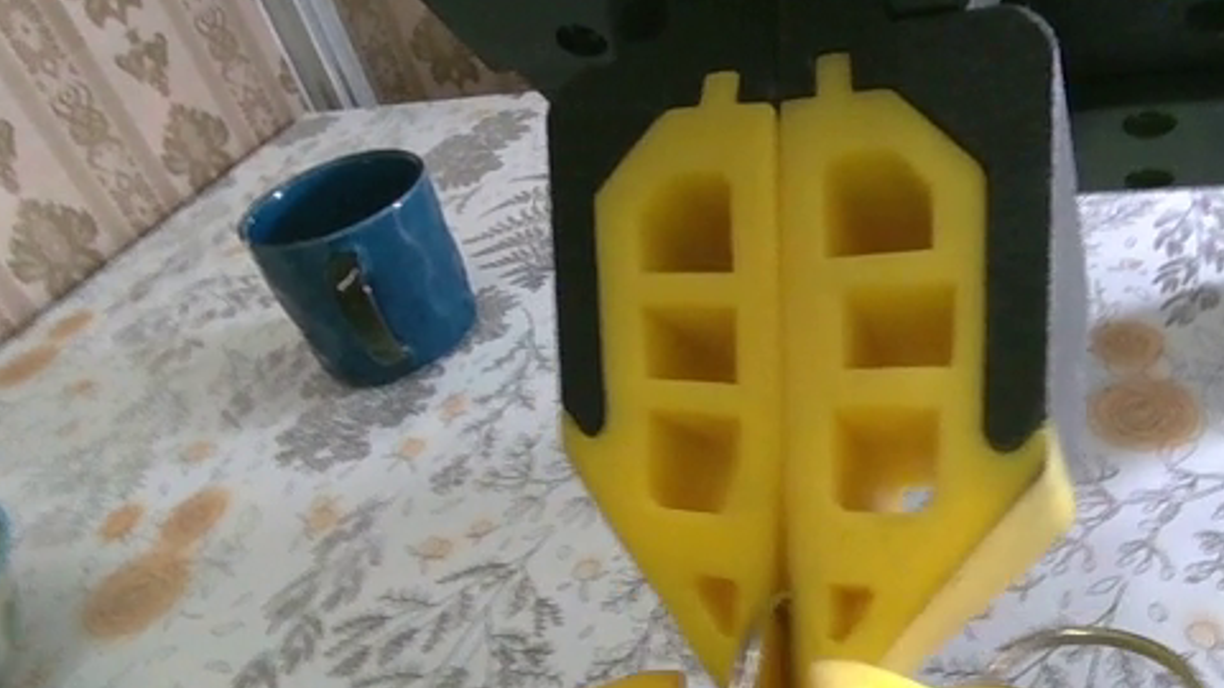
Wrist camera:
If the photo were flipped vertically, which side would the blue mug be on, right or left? Left
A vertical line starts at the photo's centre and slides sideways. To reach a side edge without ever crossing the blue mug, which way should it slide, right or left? Right
